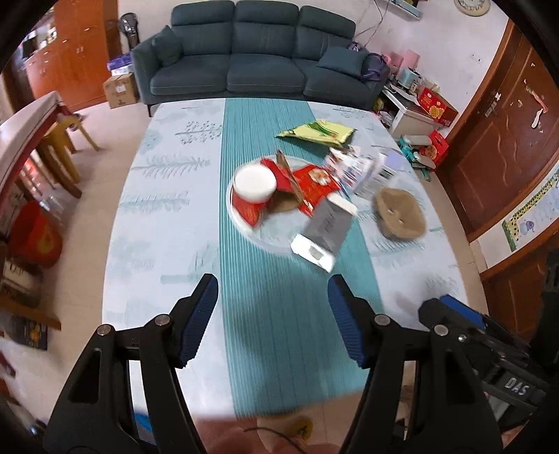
Q1. Compute the norm of the vector from the surface at <420, 293> to the surface at <346, 180>. (in centimeters) Leave out the unit.
A1. 25.1

Q2. Using depth, how far is the surface at <303, 153> from the surface at <208, 50> (centimeters)? Leave out the unit.
A2. 183.7

Q3. Depth to the surface at <208, 50>, please. (in centimeters) Leave out the unit.
A3. 142.2

Q4. Work out how far the surface at <354, 107> is from the camera's viewpoint. (in centimeters) Leave out the unit.
A4. 160.2

Q5. Estimate the true distance between the surface at <106, 218> and the surface at <354, 107>. (in centimeters) Leave out the unit.
A5. 203.8

Q6. What's the distance to the surface at <420, 293> from the camera position (centimeters)? Leave out the unit.
A6. 30.4

